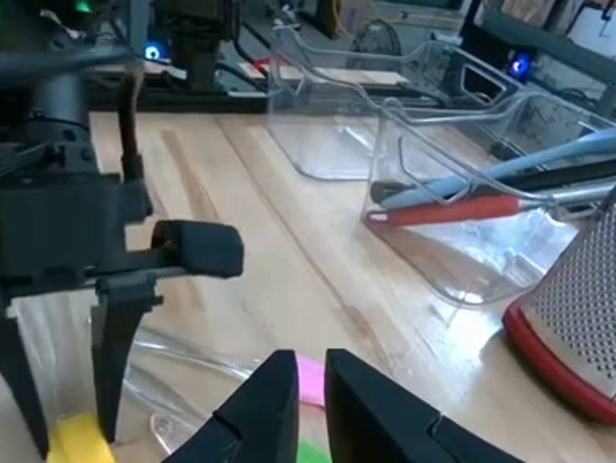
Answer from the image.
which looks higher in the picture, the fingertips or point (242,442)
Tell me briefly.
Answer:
In the picture, the fingertips appear higher than point (242,442).
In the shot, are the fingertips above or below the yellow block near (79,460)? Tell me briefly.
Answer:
In the shot, the fingertips are above the yellow block near (79,460).
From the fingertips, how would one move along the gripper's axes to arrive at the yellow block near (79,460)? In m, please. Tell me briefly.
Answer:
0.105 meters left, 0.113 meters down and 0.114 meters forward, gripper frame.
